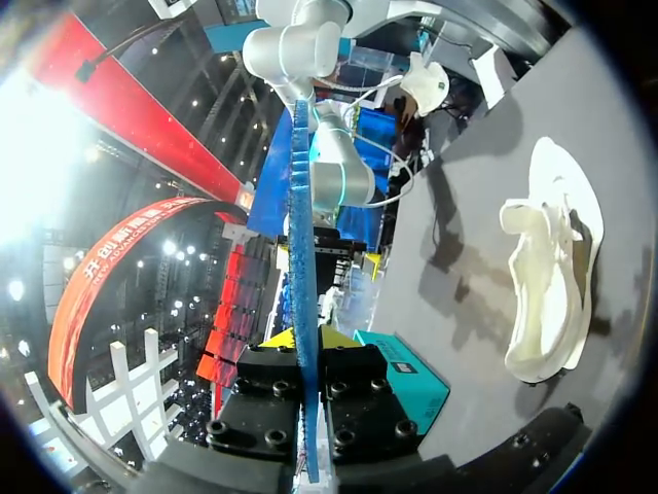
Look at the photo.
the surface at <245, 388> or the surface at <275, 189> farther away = The surface at <275, 189>.
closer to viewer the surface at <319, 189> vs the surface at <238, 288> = The surface at <319, 189>.
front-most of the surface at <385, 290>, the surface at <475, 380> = The surface at <475, 380>.
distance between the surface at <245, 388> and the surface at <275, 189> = 2.421 m.
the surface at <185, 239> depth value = 4.860 m.
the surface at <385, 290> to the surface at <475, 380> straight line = 0.648 m.
